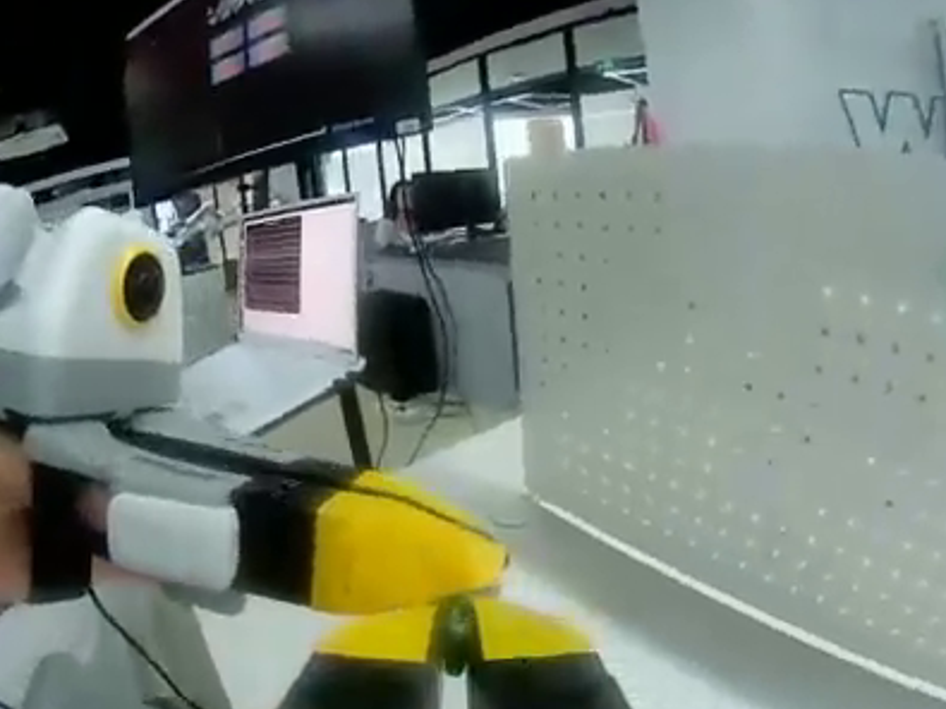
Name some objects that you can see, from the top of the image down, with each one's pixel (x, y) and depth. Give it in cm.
small black monitor: [439, 202]; 293.7 cm
laptop: [298, 279]; 77.2 cm

